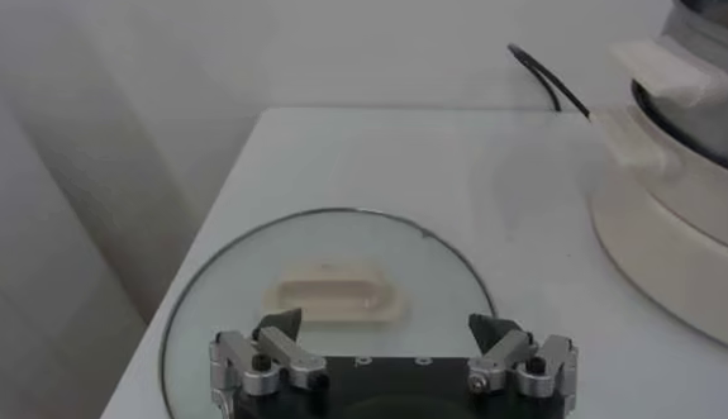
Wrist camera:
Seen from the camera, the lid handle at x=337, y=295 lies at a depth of 0.33 m.
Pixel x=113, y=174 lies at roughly 0.75 m from the camera.
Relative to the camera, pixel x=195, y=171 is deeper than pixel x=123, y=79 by 0.10 m.
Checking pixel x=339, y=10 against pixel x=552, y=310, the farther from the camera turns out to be pixel x=339, y=10.
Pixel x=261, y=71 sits 0.61 m from the camera.
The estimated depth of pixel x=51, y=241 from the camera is 0.60 m.
